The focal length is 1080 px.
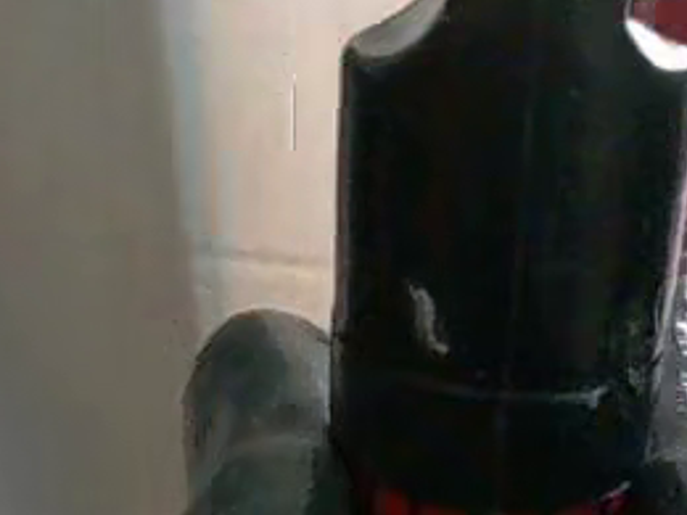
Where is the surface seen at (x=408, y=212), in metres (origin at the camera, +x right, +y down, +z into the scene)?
(0.004, -0.003, 0.066)

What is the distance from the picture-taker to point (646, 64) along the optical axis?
0.205 feet

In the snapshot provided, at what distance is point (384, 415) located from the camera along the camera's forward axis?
71 mm

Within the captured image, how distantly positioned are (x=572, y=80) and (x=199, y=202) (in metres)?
0.714

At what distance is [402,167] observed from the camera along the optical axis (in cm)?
6.6

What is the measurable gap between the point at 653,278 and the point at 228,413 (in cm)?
3.6

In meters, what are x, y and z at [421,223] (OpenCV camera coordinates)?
(0.005, -0.002, 0.066)

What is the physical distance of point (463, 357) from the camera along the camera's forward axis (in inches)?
2.64

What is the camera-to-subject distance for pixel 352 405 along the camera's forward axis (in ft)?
0.241

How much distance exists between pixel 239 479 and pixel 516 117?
30mm

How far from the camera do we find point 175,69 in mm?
724

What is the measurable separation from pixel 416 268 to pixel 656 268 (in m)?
0.015

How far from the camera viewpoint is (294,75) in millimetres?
710

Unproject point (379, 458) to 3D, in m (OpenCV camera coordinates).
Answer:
(0.002, 0.014, 0.073)

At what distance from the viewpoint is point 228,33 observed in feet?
2.314

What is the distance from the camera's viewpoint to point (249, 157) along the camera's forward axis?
0.744 meters

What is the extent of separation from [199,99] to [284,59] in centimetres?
6.6
